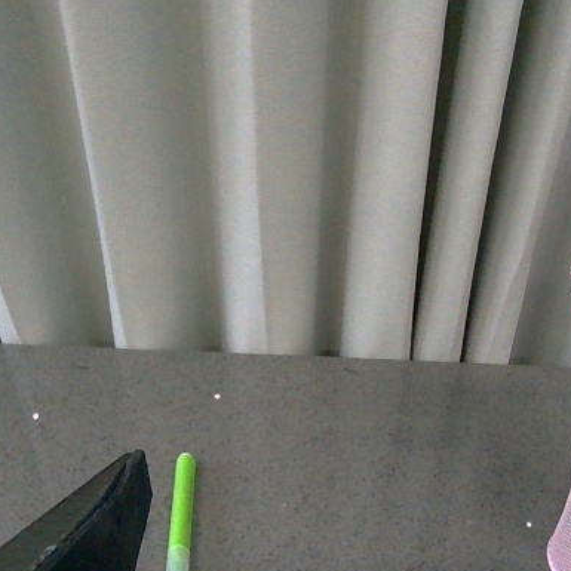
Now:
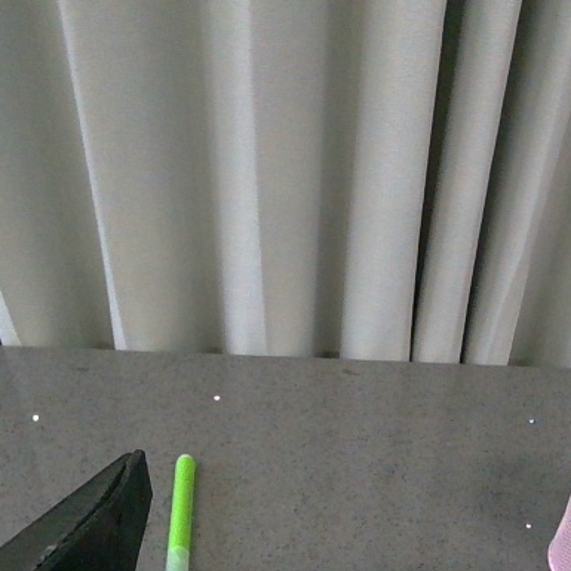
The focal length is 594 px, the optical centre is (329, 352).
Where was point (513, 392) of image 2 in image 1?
[514, 391]
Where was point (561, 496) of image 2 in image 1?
[562, 494]
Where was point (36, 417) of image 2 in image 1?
[36, 415]
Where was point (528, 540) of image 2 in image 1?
[529, 539]
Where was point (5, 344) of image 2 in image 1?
[4, 342]
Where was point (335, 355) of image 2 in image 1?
[336, 353]
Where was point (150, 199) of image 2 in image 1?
[150, 197]
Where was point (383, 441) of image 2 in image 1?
[383, 439]
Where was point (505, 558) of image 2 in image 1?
[505, 557]
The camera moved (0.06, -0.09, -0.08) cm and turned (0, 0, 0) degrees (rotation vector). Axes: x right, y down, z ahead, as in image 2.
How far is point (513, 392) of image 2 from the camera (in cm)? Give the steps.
In image 1: (514, 391)
Lens distortion: small
With the camera's turn undone = (514, 391) rotated by (0, 0, 0) degrees = (514, 391)
Shift in x = 514 - 513 = 1 px, too small to triangulate
Depth by eye: about 62.5 cm
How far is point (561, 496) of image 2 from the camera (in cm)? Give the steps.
In image 1: (562, 494)
Lens distortion: small
With the camera's turn undone = (562, 494) rotated by (0, 0, 0) degrees = (562, 494)
Shift in y = 494 - 496 = -2 px, too small to triangulate
Depth by eye: about 49.4 cm
